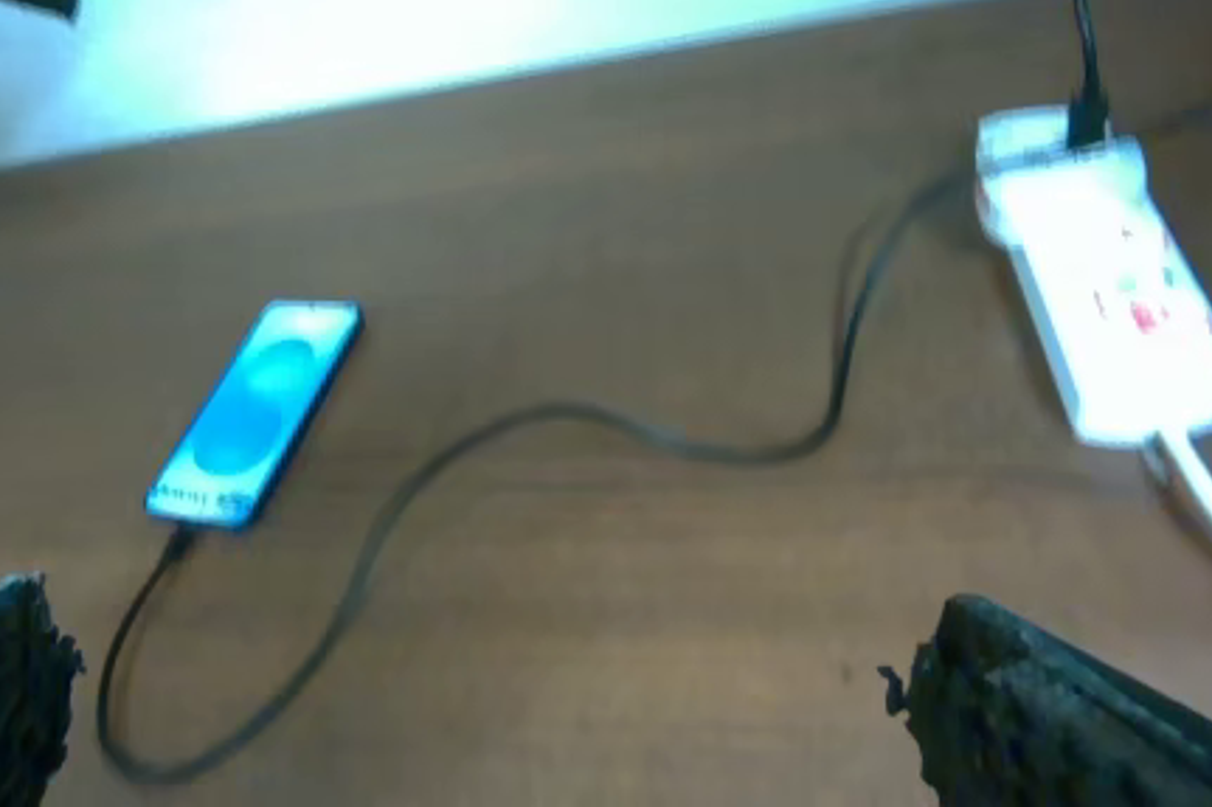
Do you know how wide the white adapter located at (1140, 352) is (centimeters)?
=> 7.2 centimeters
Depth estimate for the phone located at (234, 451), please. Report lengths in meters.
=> 0.510 meters
